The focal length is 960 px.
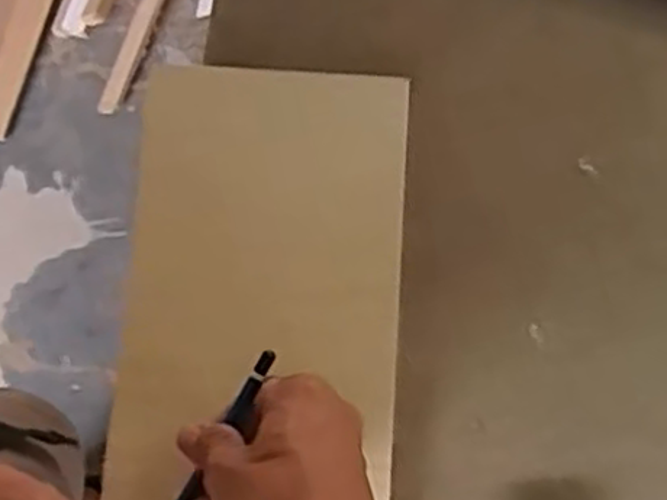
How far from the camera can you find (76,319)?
135.0 centimetres

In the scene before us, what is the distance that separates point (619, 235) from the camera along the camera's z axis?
55.3 cm

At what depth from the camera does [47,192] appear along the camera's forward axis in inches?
55.89

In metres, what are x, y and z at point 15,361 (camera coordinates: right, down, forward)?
(-0.440, 0.155, 1.326)

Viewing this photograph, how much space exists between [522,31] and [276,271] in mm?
209

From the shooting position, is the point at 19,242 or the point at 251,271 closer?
the point at 251,271

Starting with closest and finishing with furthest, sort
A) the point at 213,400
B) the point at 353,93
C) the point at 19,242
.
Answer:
the point at 213,400, the point at 353,93, the point at 19,242

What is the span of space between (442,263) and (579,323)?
8.5 centimetres

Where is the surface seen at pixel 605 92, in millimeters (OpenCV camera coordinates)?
(160, -92, 573)

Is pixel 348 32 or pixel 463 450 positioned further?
pixel 348 32

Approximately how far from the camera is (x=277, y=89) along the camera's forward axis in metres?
0.557

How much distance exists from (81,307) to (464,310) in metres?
0.917

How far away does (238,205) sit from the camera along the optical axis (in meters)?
0.530

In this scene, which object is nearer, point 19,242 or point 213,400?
point 213,400

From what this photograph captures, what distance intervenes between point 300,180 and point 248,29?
0.355ft

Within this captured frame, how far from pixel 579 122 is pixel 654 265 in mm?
95

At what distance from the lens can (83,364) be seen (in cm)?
133.0

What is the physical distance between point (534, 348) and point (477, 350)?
3.2 centimetres

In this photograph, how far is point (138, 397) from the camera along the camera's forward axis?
0.509 meters

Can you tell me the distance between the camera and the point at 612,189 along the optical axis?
0.560 m

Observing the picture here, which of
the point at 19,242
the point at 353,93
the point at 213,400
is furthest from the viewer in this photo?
the point at 19,242

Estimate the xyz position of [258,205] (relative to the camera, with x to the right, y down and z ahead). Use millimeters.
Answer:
(-41, -24, 532)

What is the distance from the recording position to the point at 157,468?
19.53 inches
